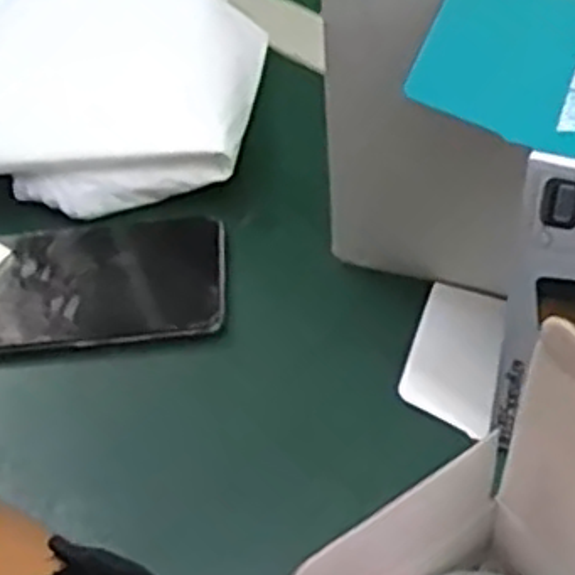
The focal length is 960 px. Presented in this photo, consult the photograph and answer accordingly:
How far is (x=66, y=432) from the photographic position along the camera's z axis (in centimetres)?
45.7

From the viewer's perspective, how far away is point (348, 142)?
42.6 centimetres

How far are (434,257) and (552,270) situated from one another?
15.1 centimetres

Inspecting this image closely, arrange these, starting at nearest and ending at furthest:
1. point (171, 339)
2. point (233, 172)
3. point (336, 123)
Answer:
point (336, 123) < point (171, 339) < point (233, 172)

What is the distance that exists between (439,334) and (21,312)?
20.8cm

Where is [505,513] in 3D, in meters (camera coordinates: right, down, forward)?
(0.068, 0.071, 0.298)

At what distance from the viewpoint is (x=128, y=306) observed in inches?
18.87

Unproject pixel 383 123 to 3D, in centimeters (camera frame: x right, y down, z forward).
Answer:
(4.1, -7.0, 41.5)

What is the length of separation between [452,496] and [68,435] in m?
0.24

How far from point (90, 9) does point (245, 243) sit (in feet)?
0.60

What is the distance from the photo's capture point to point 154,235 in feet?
1.68

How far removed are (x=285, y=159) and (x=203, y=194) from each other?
0.188 ft

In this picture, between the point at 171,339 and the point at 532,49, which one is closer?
the point at 532,49

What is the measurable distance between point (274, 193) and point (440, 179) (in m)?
0.12

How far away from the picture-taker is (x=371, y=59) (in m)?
0.39

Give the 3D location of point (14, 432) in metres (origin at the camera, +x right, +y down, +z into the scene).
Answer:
(-0.129, 0.068, 0.458)

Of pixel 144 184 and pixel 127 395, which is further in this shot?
pixel 144 184

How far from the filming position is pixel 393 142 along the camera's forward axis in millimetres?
424

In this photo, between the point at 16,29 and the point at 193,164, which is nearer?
the point at 193,164

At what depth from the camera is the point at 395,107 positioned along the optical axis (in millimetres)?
409

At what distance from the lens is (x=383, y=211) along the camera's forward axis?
456 millimetres

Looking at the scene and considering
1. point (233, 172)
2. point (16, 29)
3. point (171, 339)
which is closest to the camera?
point (171, 339)

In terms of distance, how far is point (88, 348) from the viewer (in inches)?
18.68
